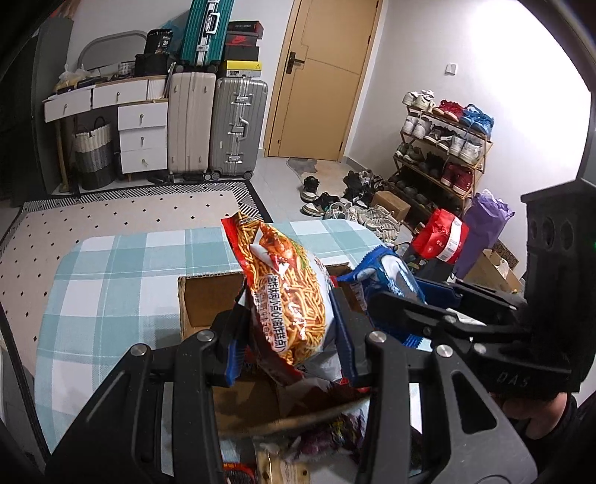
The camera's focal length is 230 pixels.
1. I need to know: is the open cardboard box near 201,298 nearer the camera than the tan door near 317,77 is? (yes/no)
Yes.
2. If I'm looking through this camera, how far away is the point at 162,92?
1.23 m.
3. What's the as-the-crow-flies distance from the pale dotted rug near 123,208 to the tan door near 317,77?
2.14 m.
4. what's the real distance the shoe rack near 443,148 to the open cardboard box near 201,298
1.93 m.
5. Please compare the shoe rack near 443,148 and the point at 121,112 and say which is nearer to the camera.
The point at 121,112.
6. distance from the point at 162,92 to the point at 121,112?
0.35 m.
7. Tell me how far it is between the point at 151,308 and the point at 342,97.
2.61 m.
